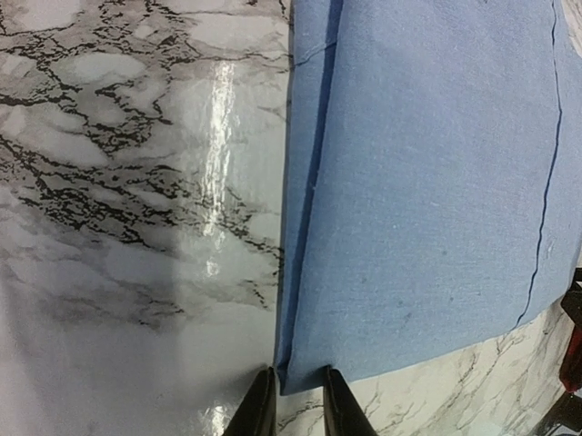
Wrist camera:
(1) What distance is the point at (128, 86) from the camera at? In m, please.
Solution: approx. 0.068 m
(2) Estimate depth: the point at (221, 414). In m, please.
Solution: approx. 0.090 m
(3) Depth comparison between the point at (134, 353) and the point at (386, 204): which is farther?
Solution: the point at (386, 204)
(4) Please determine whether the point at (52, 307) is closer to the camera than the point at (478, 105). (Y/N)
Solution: Y
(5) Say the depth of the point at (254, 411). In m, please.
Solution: approx. 0.067 m
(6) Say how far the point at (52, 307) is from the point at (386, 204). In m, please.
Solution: approx. 0.110 m
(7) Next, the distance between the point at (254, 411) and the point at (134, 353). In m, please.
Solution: approx. 0.039 m
